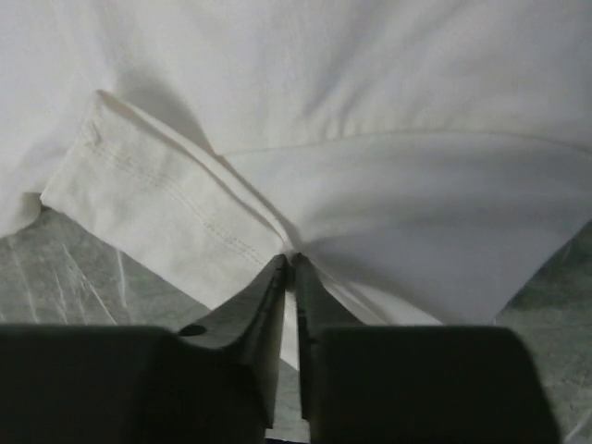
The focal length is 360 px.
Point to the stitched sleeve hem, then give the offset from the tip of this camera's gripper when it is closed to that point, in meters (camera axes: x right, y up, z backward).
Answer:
[157, 199], offset (-0.059, 0.028, -0.012)

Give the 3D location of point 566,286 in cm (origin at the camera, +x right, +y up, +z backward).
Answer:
(9.2, -2.3, -12.5)

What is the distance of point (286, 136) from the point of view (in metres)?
0.132

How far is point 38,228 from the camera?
20.1 cm

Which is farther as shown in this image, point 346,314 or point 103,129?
point 103,129

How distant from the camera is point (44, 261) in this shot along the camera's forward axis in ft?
0.699

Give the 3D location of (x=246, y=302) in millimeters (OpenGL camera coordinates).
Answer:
(-15, -22, -96)

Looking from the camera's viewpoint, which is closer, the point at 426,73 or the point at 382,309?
the point at 426,73

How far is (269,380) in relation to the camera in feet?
0.329

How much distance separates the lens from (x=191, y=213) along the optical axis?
15.9 cm

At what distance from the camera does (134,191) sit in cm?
16.2

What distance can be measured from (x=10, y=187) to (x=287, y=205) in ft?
0.483

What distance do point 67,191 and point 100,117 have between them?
42 mm

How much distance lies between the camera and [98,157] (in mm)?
158

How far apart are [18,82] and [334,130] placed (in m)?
0.143

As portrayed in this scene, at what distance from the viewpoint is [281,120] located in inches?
5.10

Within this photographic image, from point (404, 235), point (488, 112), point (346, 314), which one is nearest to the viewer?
point (346, 314)

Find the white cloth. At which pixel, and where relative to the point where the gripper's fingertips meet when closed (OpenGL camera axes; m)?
[263, 224], offset (-0.011, 0.017, -0.001)

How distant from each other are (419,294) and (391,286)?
11mm
